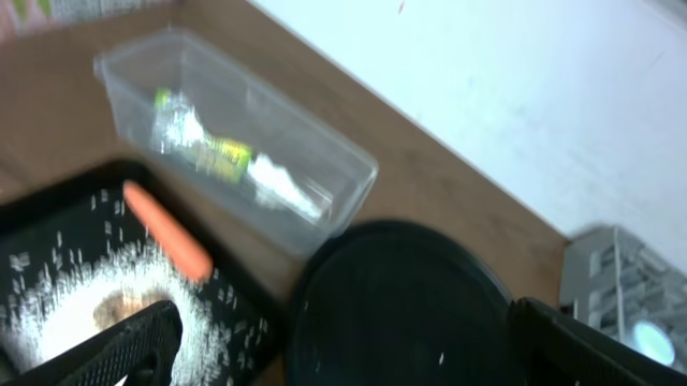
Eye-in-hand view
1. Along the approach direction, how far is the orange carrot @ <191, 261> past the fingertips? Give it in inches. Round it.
~9 inches
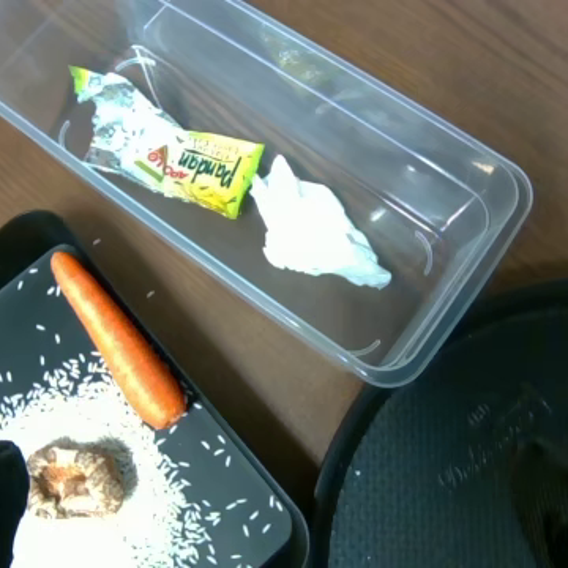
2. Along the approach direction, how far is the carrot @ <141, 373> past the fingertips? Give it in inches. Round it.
~7 inches
